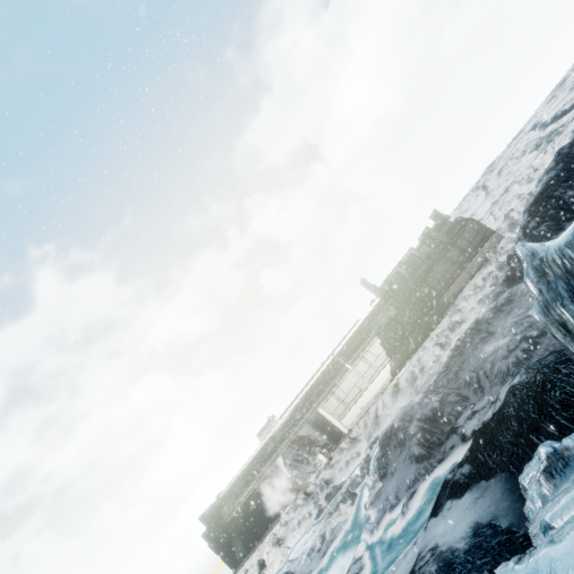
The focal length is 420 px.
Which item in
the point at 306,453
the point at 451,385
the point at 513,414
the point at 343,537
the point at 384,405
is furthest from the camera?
the point at 306,453

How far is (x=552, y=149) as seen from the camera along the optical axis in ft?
137

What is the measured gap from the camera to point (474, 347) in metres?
17.1

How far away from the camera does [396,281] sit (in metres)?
35.6

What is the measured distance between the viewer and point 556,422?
29.0 ft

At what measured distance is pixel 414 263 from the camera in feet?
117

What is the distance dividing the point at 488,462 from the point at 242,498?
89.7 ft

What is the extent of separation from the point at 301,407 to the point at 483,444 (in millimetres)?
25607

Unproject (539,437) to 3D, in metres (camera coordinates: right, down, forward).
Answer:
(4.99, 3.08, 9.00)

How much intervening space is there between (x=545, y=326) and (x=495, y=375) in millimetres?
8863

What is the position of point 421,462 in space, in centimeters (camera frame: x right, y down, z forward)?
(459, 617, 1497)

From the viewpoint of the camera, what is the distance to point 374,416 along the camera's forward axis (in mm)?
28435

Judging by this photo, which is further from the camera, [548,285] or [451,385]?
[451,385]

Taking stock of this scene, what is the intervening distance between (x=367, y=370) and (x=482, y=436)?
22.3 m

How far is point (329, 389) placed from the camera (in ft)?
109

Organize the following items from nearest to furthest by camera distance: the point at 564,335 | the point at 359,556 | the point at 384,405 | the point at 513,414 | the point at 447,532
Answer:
1. the point at 564,335
2. the point at 447,532
3. the point at 513,414
4. the point at 359,556
5. the point at 384,405

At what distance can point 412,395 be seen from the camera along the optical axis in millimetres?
26488

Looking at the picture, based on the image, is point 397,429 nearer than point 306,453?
Yes

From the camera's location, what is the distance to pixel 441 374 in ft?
57.2

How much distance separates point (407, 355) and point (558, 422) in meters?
24.1

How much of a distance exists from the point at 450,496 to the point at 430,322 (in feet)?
76.8

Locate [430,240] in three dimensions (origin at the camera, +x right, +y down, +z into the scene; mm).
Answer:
(11288, -3480, 36103)

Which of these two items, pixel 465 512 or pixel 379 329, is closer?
pixel 465 512
